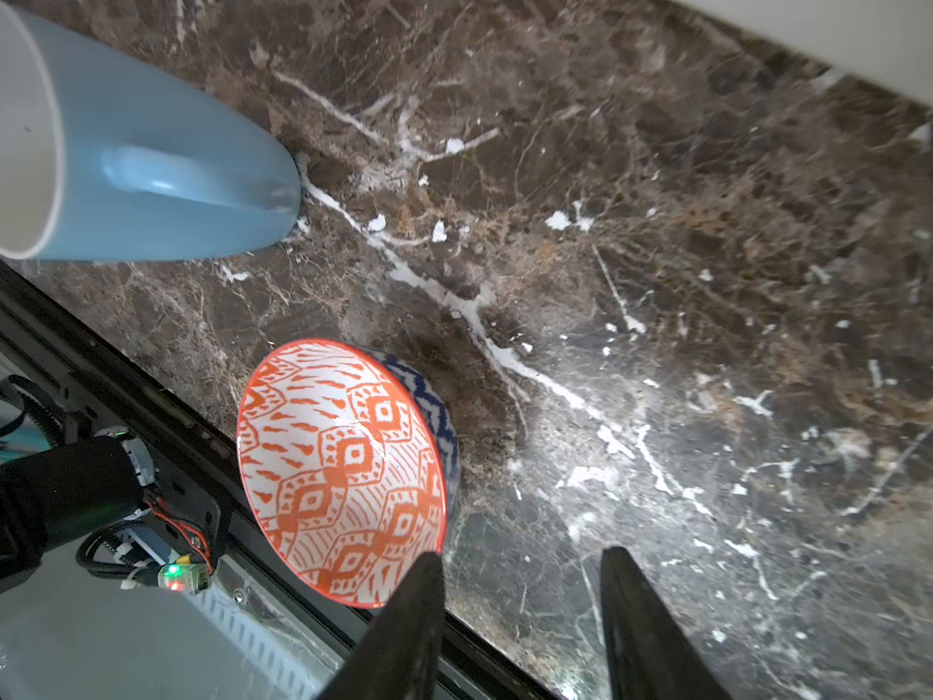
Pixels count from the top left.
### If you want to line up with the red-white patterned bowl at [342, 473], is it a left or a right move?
Left

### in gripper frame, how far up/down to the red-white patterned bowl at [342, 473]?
7.2 cm down

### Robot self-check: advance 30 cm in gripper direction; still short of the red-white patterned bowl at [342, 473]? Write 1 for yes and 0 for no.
0

